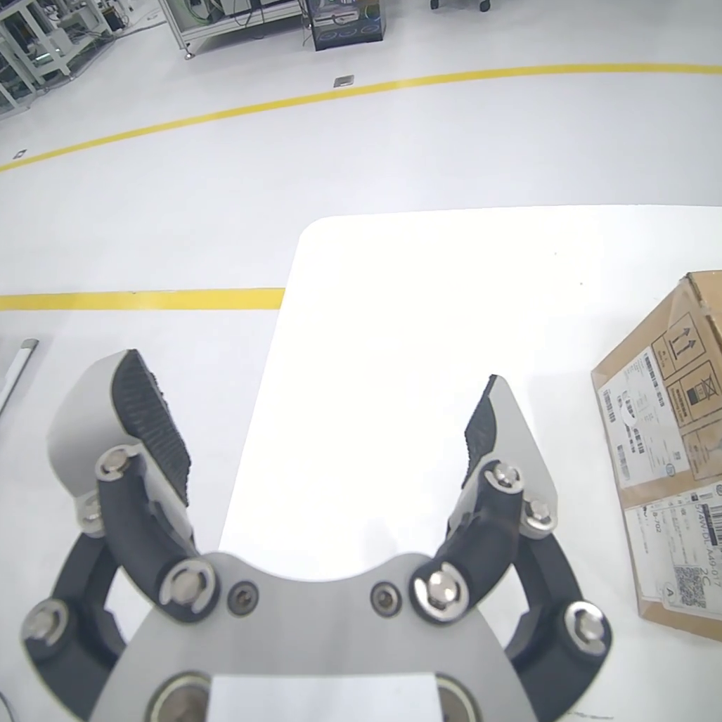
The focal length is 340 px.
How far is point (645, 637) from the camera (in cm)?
25.0
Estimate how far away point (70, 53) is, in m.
2.958
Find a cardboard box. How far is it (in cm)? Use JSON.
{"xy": [666, 385], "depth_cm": 24.2}
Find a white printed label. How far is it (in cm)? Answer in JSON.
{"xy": [647, 450], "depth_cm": 26.1}
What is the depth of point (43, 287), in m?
1.650
